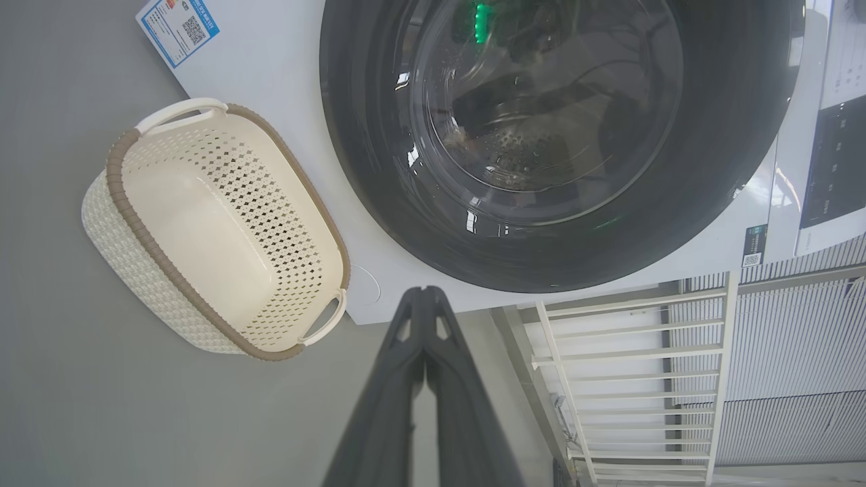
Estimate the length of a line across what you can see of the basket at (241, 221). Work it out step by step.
Real size: about 23.0 cm
Opposite edges: (139, 298), (304, 175)
Size in the image = sqrt((304 - 139)^2 + (298 - 175)^2) = 206 px
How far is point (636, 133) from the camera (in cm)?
35.3
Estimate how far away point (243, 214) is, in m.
0.487
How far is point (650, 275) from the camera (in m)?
0.443
